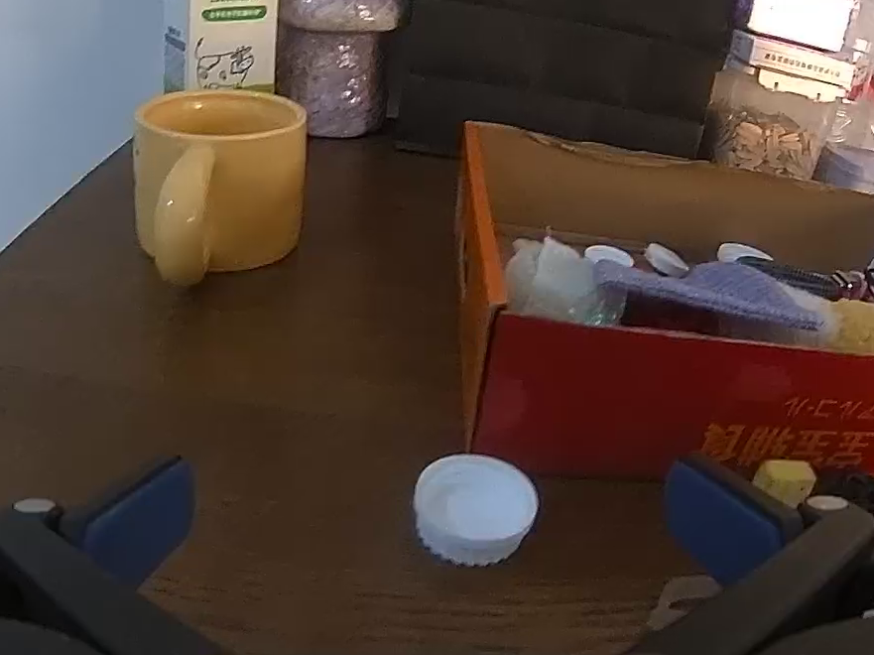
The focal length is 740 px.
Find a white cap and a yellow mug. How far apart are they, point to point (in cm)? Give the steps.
White cap: at (476, 509), depth ≈ 23.8 cm
Yellow mug: at (224, 182), depth ≈ 36.0 cm
Difference in the image plane ≈ 17.2 cm
Depth difference = 36.0 − 23.8 = 12.2 cm
Distance = √(difference in the image plane² + depth difference²) = √(17.2² + 12.2²) = 21.1 cm
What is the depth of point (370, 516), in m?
0.25
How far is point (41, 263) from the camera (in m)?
0.37
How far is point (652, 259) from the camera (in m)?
0.44
